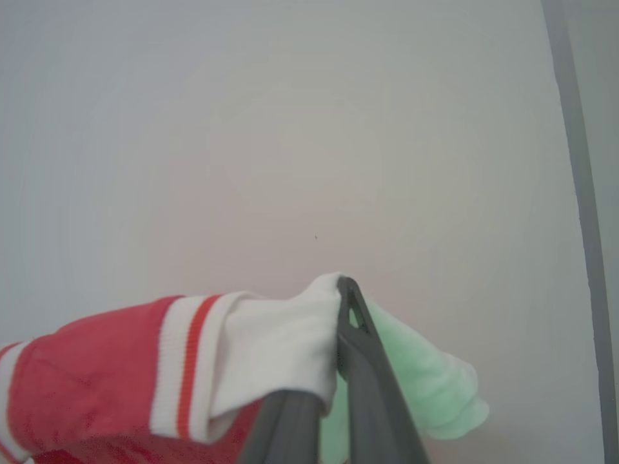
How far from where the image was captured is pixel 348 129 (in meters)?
0.318

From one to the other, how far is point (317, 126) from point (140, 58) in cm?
19.9

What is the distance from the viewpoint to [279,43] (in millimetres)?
315

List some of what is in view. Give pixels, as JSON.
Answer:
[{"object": "jersey", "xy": [95, 361]}]

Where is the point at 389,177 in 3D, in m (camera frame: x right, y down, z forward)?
(0.082, -0.055, 0.321)

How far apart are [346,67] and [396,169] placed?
111 millimetres

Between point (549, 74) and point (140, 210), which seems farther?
point (140, 210)

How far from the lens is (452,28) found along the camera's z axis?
0.947 feet

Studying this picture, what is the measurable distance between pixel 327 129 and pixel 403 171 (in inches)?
3.48

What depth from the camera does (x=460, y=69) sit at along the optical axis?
29.2cm

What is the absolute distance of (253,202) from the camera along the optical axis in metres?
0.344

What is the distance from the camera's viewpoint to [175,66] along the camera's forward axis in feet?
1.100

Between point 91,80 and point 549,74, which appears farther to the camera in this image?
point 91,80

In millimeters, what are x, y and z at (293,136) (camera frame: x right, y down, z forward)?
(-16, -97, 328)

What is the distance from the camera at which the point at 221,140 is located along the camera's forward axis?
338mm

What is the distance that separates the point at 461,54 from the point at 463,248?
190 millimetres

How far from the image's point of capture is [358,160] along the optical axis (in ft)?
1.059
